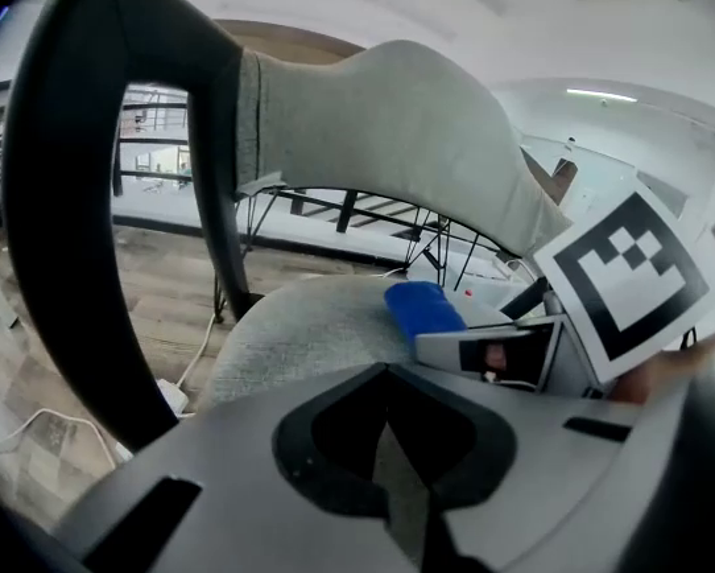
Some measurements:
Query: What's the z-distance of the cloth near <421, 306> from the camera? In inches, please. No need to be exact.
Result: 7 inches
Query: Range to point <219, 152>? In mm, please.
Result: 98 millimetres
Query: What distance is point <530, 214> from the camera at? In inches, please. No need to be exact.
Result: 10 inches
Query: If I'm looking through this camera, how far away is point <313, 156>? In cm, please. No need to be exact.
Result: 19 centimetres
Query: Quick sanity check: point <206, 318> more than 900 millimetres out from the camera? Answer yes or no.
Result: No
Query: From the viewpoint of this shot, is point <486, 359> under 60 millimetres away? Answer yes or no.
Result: No
